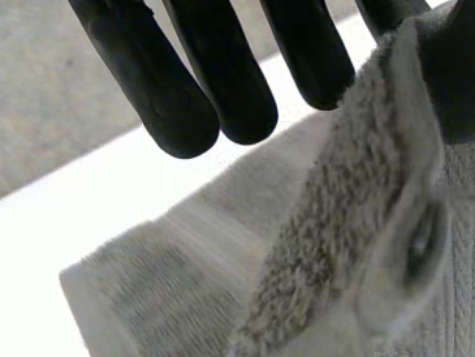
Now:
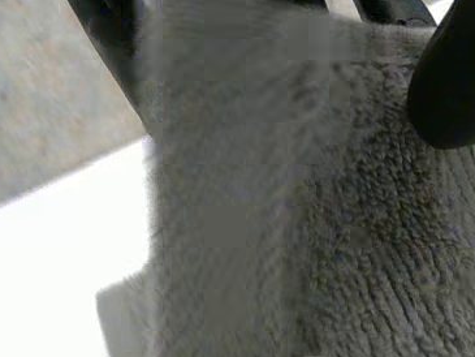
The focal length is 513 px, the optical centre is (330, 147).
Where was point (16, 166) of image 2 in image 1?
[83, 125]
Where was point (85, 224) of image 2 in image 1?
[151, 172]
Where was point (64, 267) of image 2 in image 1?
[139, 207]
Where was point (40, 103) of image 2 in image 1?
[101, 69]
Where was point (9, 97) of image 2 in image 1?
[74, 63]
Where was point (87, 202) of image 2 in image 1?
[149, 154]
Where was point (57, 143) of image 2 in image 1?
[117, 105]
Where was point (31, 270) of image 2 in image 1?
[111, 210]
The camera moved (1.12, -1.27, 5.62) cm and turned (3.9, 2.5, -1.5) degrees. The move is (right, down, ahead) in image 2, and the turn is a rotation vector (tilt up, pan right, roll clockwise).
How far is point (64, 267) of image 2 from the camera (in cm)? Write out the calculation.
Same point in image 1: (139, 207)
Lens distortion: small
Corrected for the turn = (139, 207) rotated by (-3.9, -2.5, 1.5) degrees = (109, 239)
Parallax in x = 109 - 64 = 45 px
Pixels from centre = 109 - 330 = -221 px
Depth = (focal length * move right - pixels from centre * move ahead) / parallax = (513 * 1.12 - (-221) * 5.62) / 45 = (574.56 - (-1242.02)) / 45 = 1816.58 / 45 = 40.4 cm
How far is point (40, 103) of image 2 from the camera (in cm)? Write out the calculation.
Same point in image 1: (101, 69)
Lens distortion: small
Corrected for the turn = (101, 69) rotated by (-3.9, -2.5, 1.5) degrees = (77, 97)
Parallax in x = 77 - 40 = 37 px
Pixels from centre = 77 - 330 = -253 px
Depth = (focal length * move right - pixels from centre * move ahead) / parallax = (513 * 1.12 - (-253) * 5.62) / 37 = (574.56 - (-1421.86)) / 37 = 1996.42 / 37 = 54.0 cm
